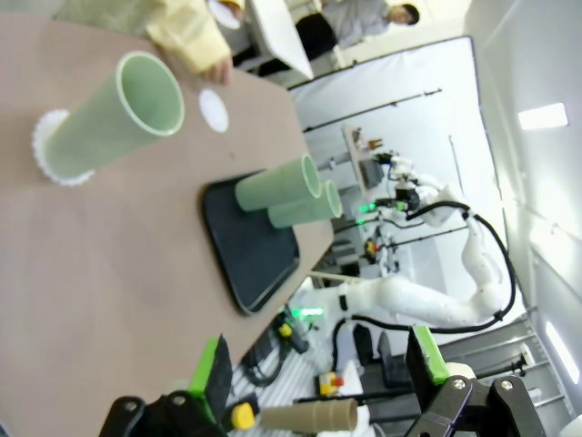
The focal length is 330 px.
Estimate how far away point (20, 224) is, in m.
0.259
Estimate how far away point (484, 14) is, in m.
2.549
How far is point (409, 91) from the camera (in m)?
2.591
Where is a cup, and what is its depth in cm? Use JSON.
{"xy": [294, 181], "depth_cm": 61.1}
